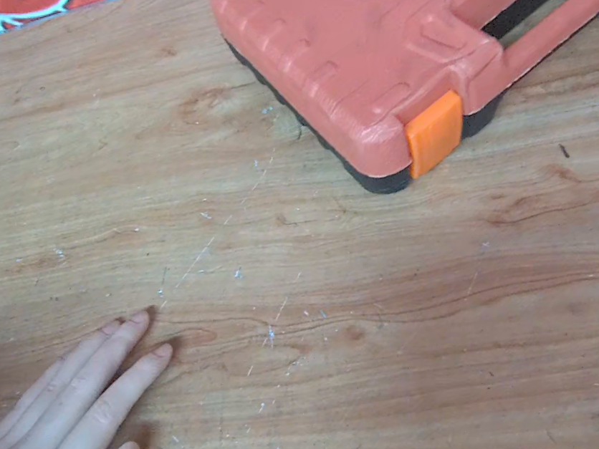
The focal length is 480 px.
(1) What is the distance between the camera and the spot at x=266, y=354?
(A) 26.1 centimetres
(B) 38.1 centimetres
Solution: A
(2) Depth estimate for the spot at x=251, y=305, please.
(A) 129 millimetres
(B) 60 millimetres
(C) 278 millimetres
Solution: C
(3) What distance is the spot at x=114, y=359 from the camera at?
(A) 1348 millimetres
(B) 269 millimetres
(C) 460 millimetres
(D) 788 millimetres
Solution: B
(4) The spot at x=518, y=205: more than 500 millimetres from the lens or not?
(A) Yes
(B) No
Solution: B
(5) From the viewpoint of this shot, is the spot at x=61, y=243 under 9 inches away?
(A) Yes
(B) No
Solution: B
